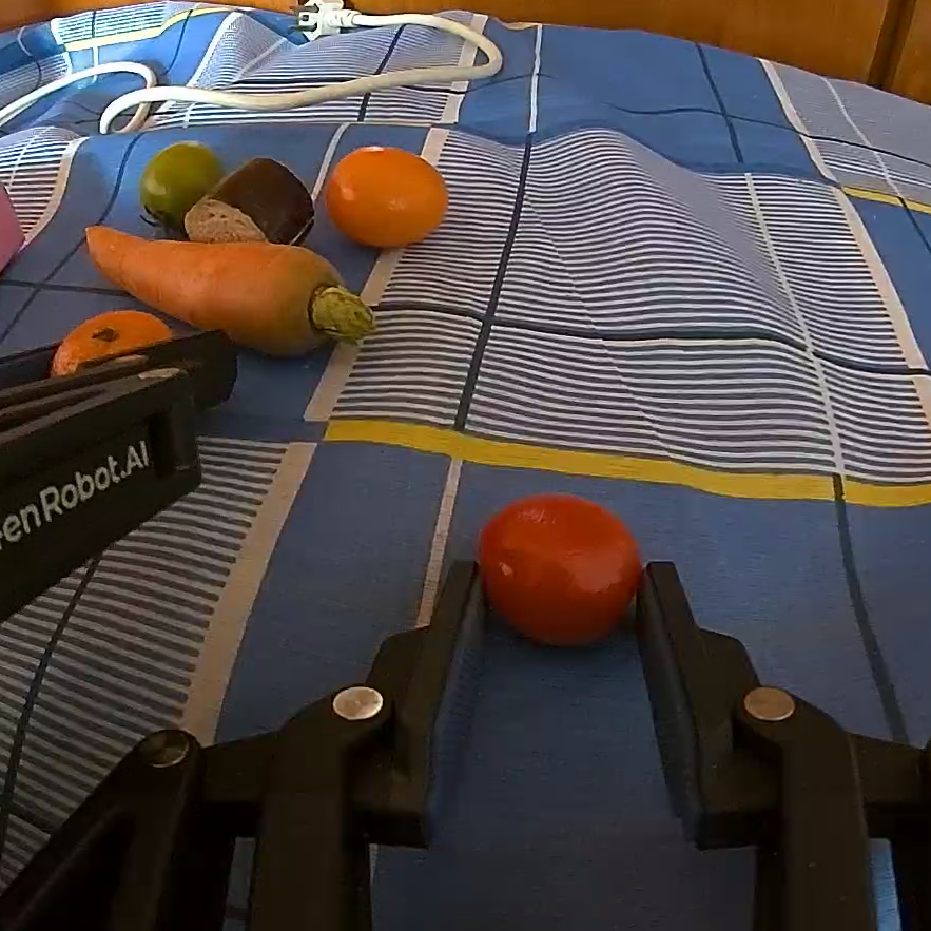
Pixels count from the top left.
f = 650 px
Query: To set a cup at the far left of the pair in the image, next to which object should it go, the small orange at (384,196) or the red tomato at (560,563)?
Result: the small orange
Query: Were the photo printed and hung upside down on a wall, which of the small orange at (384,196) or the red tomato at (560,563) would be seen nearer the ceiling?
Result: the red tomato
Query: If the image were flipped left-to-right, on which side of the small orange at (384,196) would the green fruit at (185,173) be, right or left?
Result: right
Query: With only the camera's flash lighting them and equally reflective surfaces, which should I tell someone will look brighter, the red tomato at (560,563) or the green fruit at (185,173)?
Result: the red tomato
Query: Would a gripper nudging the green fruit at (185,173) straight to the image's vertical midline push it right or left?
Result: right
Query: Would turning the camera to the right make the carrot at (278,302) drift toward the edge of the frame?
Result: yes
